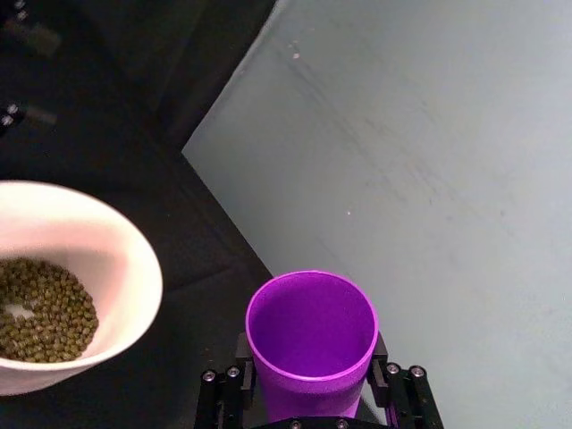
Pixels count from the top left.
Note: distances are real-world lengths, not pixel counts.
Prompt: Give an estimate of the distance between the spot at pixel 446,367 and the spot at pixel 444,382. Answer in a sentence.
Response: The 3D distance between the spot at pixel 446,367 and the spot at pixel 444,382 comes to 0.030 m.

Prompt: How far from the camera would you say the spot at pixel 22,54 is? Answer in a sentence.
Response: The spot at pixel 22,54 appears at a camera distance of 0.454 m.

Prompt: Which one's further back, the spot at pixel 446,367 or the spot at pixel 420,382? Answer in a sentence.
Response: Of the spot at pixel 446,367 and the spot at pixel 420,382, the one farther from the camera is the spot at pixel 446,367.

